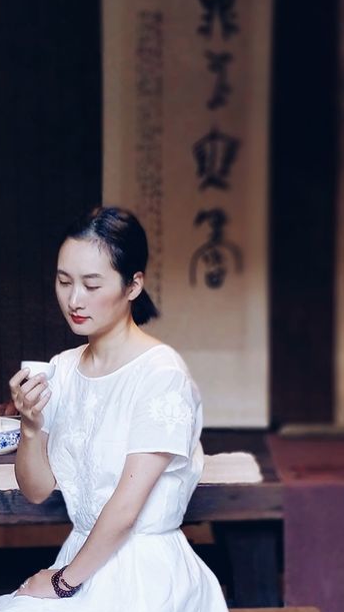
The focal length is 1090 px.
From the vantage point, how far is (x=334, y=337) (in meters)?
6.19

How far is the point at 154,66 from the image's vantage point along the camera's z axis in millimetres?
3972

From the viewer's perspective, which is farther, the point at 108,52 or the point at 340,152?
the point at 340,152

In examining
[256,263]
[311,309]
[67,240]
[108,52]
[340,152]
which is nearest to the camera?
[67,240]

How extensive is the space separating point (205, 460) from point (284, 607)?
0.53 metres

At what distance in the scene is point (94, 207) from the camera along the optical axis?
10.7 ft

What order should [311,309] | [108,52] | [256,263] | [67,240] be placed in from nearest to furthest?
[67,240]
[108,52]
[256,263]
[311,309]

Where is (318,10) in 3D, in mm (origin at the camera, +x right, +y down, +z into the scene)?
(738, -1483, 5623)

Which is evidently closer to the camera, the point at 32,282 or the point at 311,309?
the point at 32,282

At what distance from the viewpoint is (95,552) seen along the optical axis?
2.83 metres

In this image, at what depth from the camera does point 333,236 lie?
6.14 m

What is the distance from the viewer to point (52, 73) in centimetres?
329

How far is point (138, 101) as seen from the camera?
382 centimetres

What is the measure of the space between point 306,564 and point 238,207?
1455 millimetres

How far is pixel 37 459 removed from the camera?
3.00 metres

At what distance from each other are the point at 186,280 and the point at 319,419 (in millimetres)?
2435

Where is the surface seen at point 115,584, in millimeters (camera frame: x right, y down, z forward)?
(-151, 743, 2874)

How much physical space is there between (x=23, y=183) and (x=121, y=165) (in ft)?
1.89

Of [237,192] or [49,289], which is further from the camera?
[237,192]

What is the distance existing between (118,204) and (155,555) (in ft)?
4.11

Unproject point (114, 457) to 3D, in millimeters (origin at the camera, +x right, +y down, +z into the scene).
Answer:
(-154, 404, 2896)

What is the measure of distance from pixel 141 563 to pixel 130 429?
37 cm

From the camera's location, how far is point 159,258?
3.86 m
